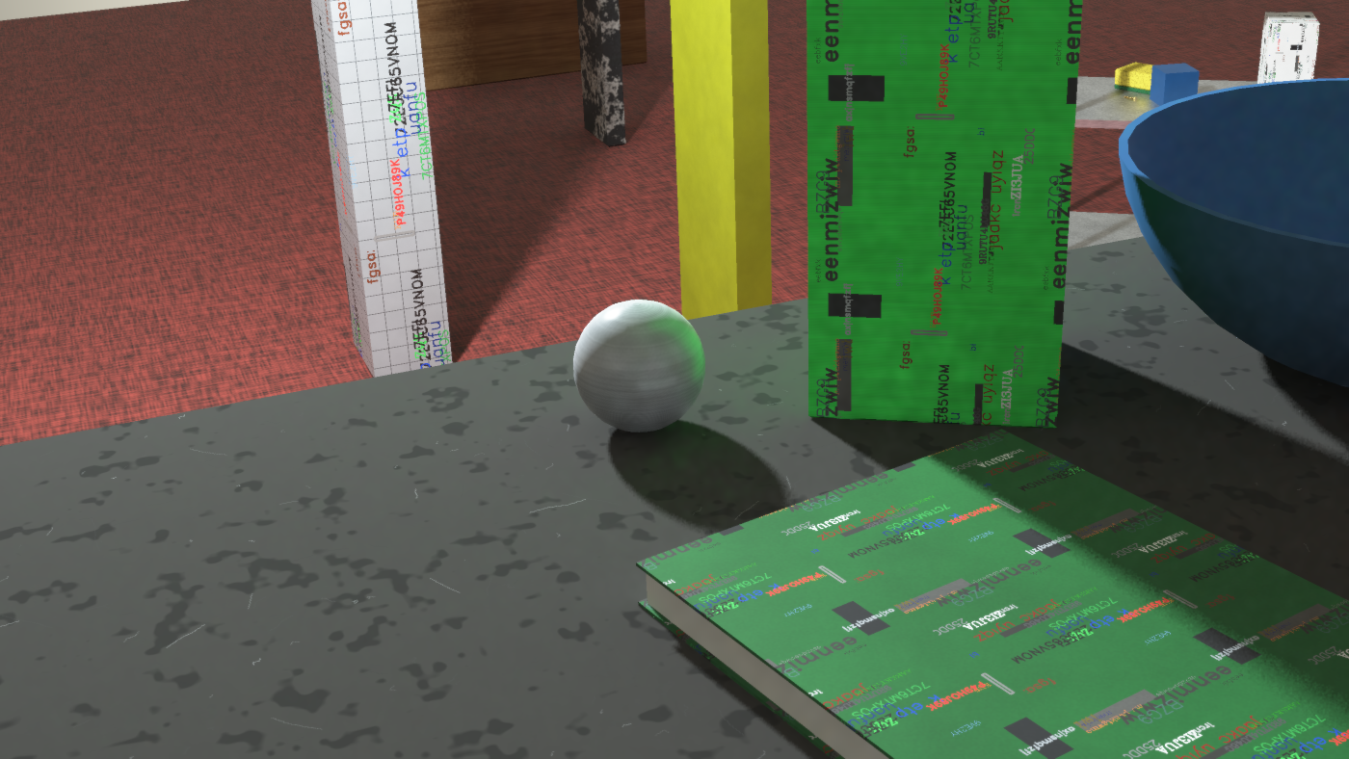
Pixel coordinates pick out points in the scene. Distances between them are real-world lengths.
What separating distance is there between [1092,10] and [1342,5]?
59.1 centimetres

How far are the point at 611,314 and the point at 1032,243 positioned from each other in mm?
123

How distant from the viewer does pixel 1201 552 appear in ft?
1.372

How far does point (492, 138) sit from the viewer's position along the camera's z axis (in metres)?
3.333

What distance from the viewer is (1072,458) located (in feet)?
1.616

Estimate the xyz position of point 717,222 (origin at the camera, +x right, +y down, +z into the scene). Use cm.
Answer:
(5.0, -18.4, 199.8)

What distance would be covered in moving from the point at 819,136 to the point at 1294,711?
0.208 metres

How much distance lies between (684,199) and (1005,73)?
1.627m

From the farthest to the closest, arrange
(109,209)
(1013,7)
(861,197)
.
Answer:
(109,209)
(861,197)
(1013,7)

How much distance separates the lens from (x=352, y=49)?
6.920ft

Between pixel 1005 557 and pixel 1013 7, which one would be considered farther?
pixel 1013 7

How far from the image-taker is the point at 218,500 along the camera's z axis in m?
0.489

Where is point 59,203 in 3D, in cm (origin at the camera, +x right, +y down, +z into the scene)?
(-109.7, -31.4, 305.3)

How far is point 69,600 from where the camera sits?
0.441m

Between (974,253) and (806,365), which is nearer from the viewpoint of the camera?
(974,253)

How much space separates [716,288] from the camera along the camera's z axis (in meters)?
2.041

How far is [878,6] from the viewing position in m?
0.468
